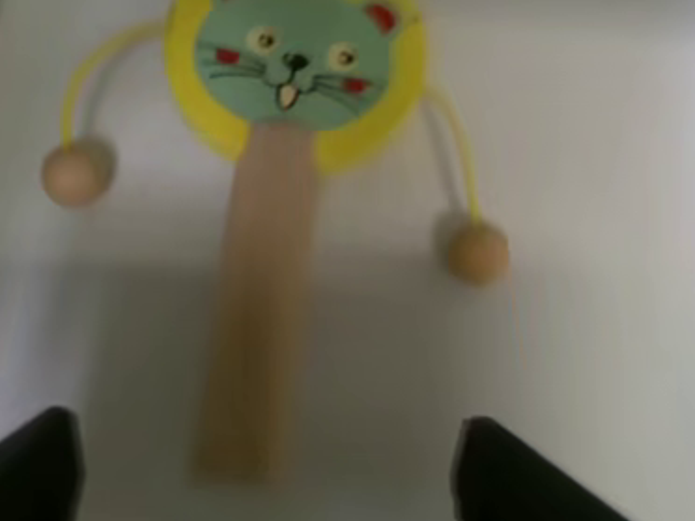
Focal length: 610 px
The wooden handle vs. the rattle drum — which is nearer the gripper? Answer: wooden handle
whats the distance gripper tips -> the bead
(in cm) A rough figure will do. Answer: 6
